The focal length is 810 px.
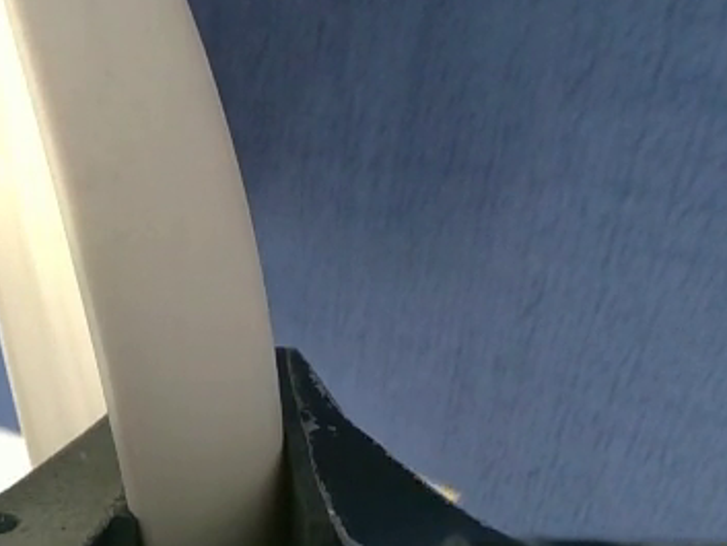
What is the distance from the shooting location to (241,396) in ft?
0.28

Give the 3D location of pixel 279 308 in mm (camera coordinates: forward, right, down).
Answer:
(258, -27, 11)

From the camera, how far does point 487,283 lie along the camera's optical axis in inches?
9.13

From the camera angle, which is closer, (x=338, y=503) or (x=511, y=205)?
(x=338, y=503)

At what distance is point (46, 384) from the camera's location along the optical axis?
23.4 centimetres

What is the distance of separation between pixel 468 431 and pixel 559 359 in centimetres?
4.0

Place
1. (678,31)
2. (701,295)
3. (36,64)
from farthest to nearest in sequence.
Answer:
(701,295) → (678,31) → (36,64)

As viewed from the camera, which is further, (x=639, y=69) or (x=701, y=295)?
(x=701, y=295)

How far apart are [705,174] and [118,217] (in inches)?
6.50

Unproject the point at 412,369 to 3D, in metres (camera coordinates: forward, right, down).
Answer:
(0.255, 0.015, 0.030)

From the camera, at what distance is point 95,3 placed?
0.08 metres

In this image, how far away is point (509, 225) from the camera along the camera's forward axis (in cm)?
22.1

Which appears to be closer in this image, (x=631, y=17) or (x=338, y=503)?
(x=338, y=503)

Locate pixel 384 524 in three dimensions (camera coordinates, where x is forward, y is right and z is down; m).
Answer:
(0.075, 0.002, 0.023)

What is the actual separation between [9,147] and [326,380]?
4.83 inches

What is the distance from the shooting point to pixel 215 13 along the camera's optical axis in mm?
213

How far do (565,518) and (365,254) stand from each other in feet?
0.35

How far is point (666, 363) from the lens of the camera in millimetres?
229

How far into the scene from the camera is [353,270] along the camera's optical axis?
0.24m

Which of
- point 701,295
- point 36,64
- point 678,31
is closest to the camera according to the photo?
point 36,64

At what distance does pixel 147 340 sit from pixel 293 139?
0.510ft

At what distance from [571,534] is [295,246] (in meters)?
0.13

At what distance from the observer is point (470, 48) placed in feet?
0.66
